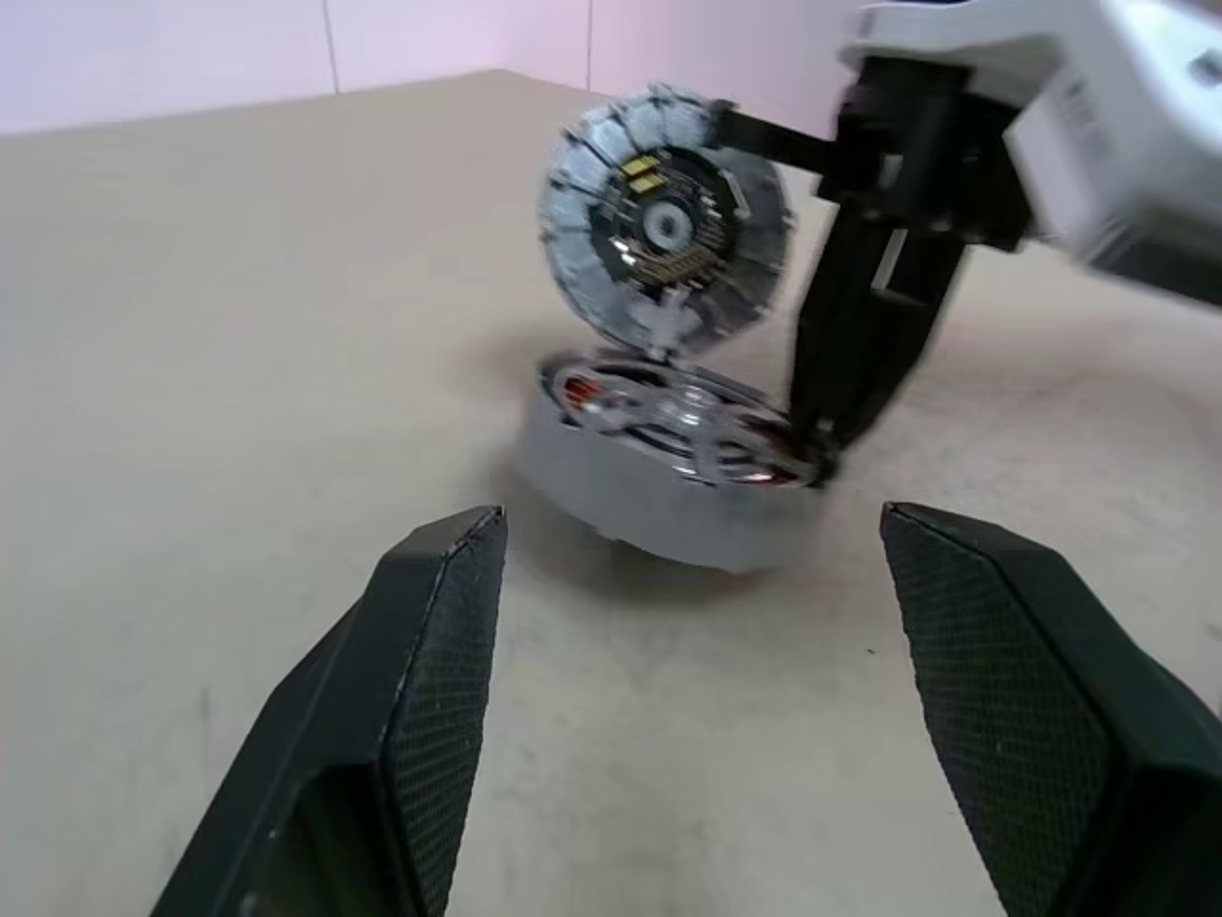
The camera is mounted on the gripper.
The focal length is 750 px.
Operator: Planning a pinch grasp: is the lid at (663, 228) narrower than the 4 cm finger gap?
1) No
2) Yes
Robot: 1
Operator: Need depth of the lid at (663, 228) from the camera.
1) 14.2 cm
2) 22.6 cm
Robot: 2
